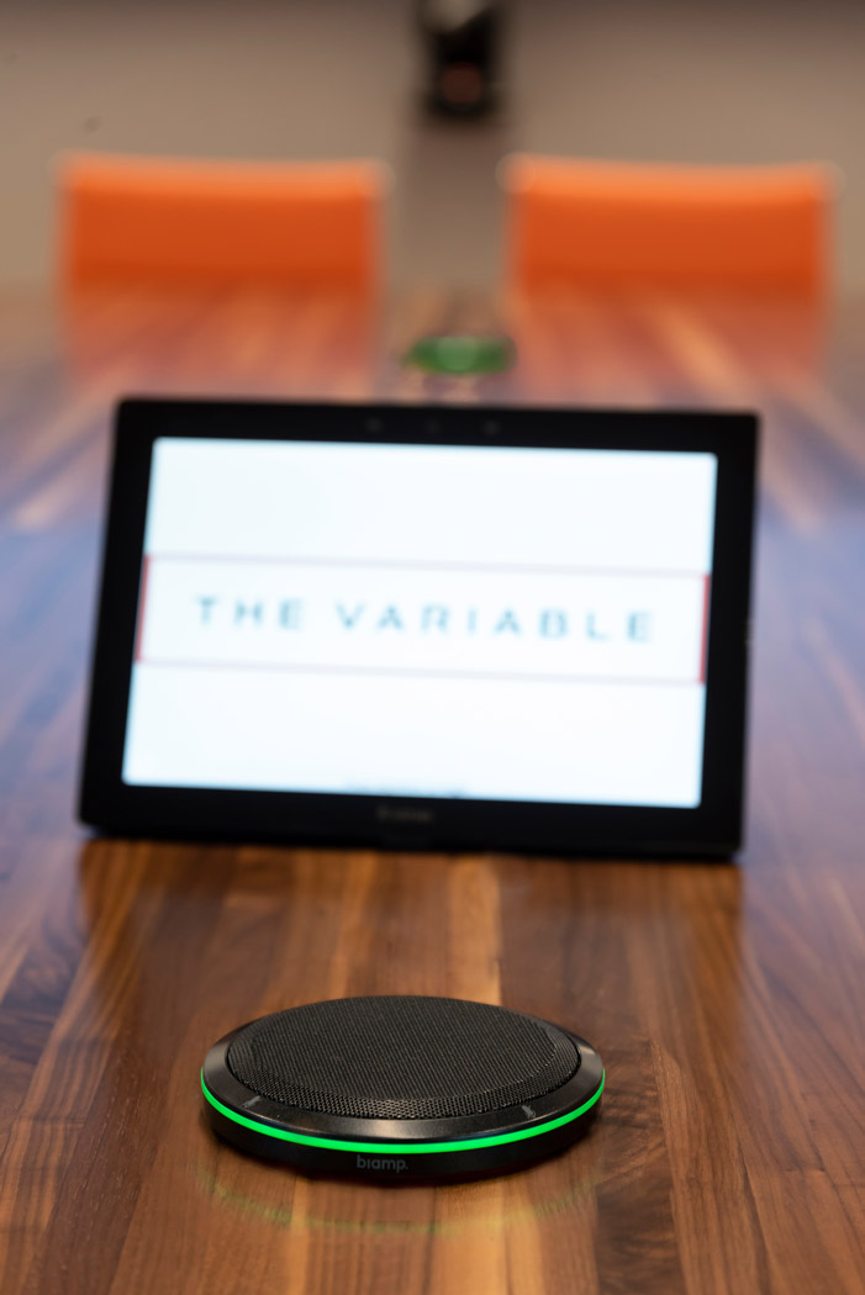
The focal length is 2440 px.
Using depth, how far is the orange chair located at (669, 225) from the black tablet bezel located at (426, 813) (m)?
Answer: It's about 2.172 metres.
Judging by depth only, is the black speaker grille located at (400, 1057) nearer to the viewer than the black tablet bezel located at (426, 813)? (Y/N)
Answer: Y
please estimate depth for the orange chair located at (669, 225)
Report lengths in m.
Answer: Approximately 3.167 metres.
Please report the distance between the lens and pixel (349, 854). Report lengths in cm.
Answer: Looks like 111.2 centimetres.
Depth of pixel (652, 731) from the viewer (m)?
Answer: It's about 1.107 metres away.
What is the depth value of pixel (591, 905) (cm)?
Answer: Around 106.6 centimetres.
